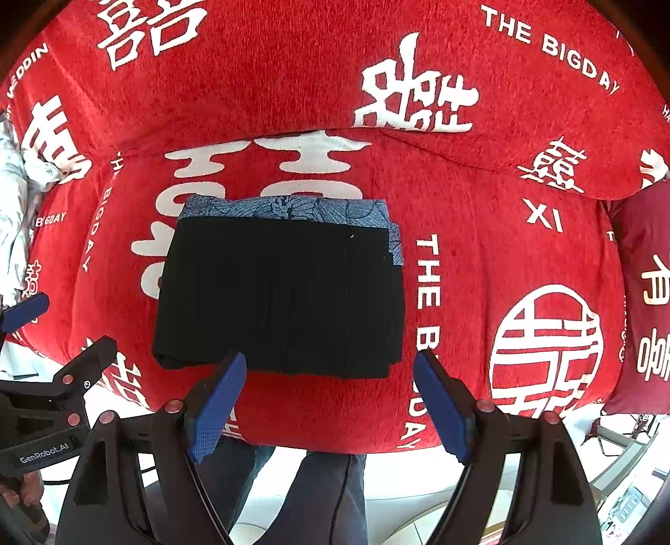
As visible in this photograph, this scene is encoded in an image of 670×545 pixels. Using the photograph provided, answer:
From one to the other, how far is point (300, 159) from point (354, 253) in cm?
19.6

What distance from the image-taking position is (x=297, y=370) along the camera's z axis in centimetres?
23.6

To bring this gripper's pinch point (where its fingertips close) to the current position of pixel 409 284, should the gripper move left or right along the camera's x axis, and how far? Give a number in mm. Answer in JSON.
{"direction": "right", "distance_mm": 100}

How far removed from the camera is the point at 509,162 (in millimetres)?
324

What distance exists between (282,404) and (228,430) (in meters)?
0.12

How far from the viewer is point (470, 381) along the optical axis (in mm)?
309

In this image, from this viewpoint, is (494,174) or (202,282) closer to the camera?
(202,282)

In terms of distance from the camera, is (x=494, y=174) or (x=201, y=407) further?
(x=494, y=174)

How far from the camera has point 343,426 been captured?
12.08 inches

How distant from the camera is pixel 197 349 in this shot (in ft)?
0.79

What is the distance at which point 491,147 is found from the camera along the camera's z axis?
315 mm

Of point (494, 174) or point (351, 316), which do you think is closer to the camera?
point (351, 316)

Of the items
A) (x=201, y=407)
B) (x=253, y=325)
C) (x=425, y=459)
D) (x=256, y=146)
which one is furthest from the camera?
(x=425, y=459)

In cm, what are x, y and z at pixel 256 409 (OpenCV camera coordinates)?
(-10.0, 17.1, 31.0)

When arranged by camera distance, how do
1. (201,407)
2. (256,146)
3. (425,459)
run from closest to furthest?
(201,407) → (256,146) → (425,459)

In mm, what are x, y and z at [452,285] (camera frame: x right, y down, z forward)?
(168, 2, 324)

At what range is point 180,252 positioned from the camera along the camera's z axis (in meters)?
0.26

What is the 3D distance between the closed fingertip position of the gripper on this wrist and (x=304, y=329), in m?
0.12

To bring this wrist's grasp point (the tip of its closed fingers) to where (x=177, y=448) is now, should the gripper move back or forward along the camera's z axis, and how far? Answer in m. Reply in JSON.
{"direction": "back", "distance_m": 0.073}

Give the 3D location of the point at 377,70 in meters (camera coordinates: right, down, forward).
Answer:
(0.062, -0.280, 0.245)

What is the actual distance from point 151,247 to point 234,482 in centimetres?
41.0

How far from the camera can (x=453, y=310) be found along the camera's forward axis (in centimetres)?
31.8

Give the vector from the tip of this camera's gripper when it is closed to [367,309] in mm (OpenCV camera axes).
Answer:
(36, -11, 121)

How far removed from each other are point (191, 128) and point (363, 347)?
16.85 inches

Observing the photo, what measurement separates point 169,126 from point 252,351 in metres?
0.40

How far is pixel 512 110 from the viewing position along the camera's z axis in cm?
25.6

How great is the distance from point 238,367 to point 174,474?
0.07m
